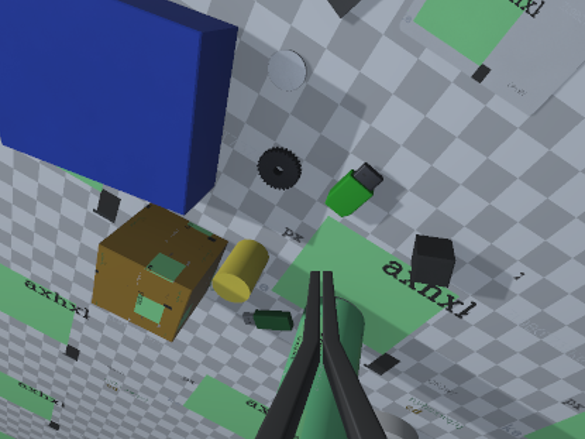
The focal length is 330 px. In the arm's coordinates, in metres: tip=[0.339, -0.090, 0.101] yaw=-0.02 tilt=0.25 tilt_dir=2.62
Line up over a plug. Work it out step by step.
Plug: pixel (353, 189)
Where the gripper would land: (348, 191)
Error right in the image ≈ 0.003 m
Error up in the image ≈ 0.002 m
Image right, in the arm's axes = (cos(yaw), sin(yaw)) = (cos(-0.02), sin(-0.02)) = (1.000, -0.020)
Image up, in the arm's axes = (-sin(yaw), cos(yaw)) = (0.020, 1.000)
Move = error right × image right + error up × image up = 0.003 × (1.000, -0.020) + 0.002 × (0.020, 1.000) = (0.003, 0.002) m
Goal = tip + move = (0.339, -0.090) + (0.003, 0.002) = (0.342, -0.088) m
Length of the move = √(0.003² + 0.002²) = 0.004 m
Lined up to begin with (within 0.02 m)? 0.004 < 0.02, so yes
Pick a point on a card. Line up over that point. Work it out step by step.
Card: pixel (505, 17)
Where the gripper would land: (348, 191)
Error right in the image ≈ 0.071 m
Error up in the image ≈ 0.101 m
Image right, in the arm's axes = (cos(yaw), sin(yaw)) = (cos(-0.02), sin(-0.02)) = (1.000, -0.020)
Image up, in the arm's axes = (-sin(yaw), cos(yaw)) = (0.020, 1.000)
Move = error right × image right + error up × image up = 0.071 × (1.000, -0.020) + 0.101 × (0.020, 1.000) = (0.073, 0.100) m
Goal = tip + move = (0.339, -0.090) + (0.073, 0.100) = (0.412, 0.010) m
Length of the move = √(0.073² + 0.100²) = 0.124 m
Lined up to begin with (within 0.02 m)? 0.124 ≥ 0.02, so no
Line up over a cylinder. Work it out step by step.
Cylinder: pixel (241, 271)
Where the gripper would land: (348, 191)
Error right in the image ≈ -0.071 m
Error up in the image ≈ -0.063 m
Image right, in the arm's axes = (cos(yaw), sin(yaw)) = (cos(-0.02), sin(-0.02)) = (1.000, -0.020)
Image up, in the arm's axes = (-sin(yaw), cos(yaw)) = (0.020, 1.000)
Move = error right × image right + error up × image up = -0.071 × (1.000, -0.020) + (-0.063) × (0.020, 1.000) = (-0.072, -0.062) m
Goal = tip + move = (0.339, -0.090) + (-0.072, -0.062) = (0.267, -0.152) m
Length of the move = √((-0.072)² + (-0.062)²) = 0.095 m
Lined up to begin with (within 0.02 m)? 0.095 ≥ 0.02, so no
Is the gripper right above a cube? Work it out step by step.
Cube: pixel (433, 260)
Where the gripper would land: (348, 191)
Error right in the image ≈ 0.058 m
Error up in the image ≈ -0.035 m
Image right, in the arm's axes = (cos(yaw), sin(yaw)) = (cos(-0.02), sin(-0.02)) = (1.000, -0.020)
Image up, in the arm's axes = (-sin(yaw), cos(yaw)) = (0.020, 1.000)
Move = error right × image right + error up × image up = 0.058 × (1.000, -0.020) + (-0.035) × (0.020, 1.000) = (0.057, -0.036) m
Goal = tip + move = (0.339, -0.090) + (0.057, -0.036) = (0.396, -0.126) m
Length of the move = √(0.057² + (-0.036)²) = 0.067 m
Lined up (within 0.02 m)? 0.067 ≥ 0.02, so no
